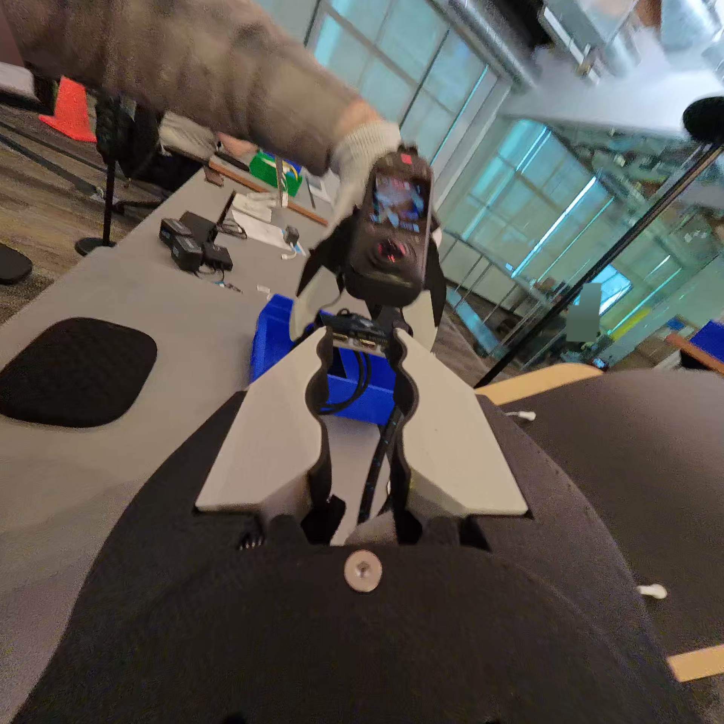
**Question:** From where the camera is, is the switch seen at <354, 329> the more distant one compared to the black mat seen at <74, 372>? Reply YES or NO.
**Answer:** NO

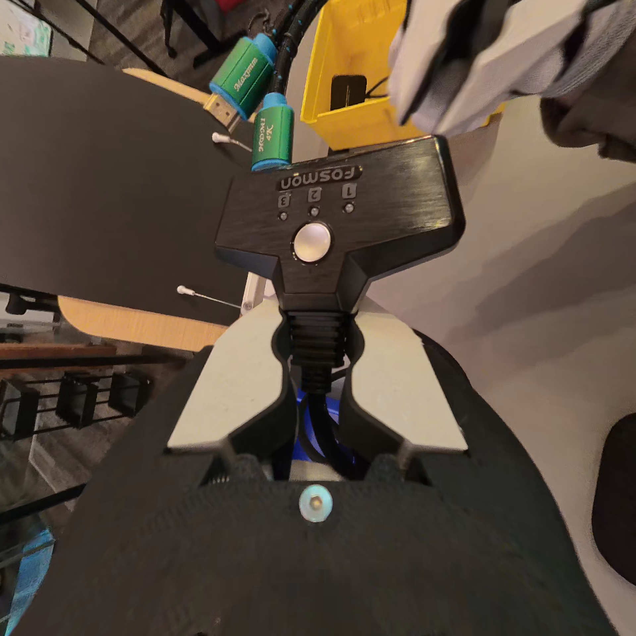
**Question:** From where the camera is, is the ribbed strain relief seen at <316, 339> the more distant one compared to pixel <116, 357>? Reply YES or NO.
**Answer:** NO

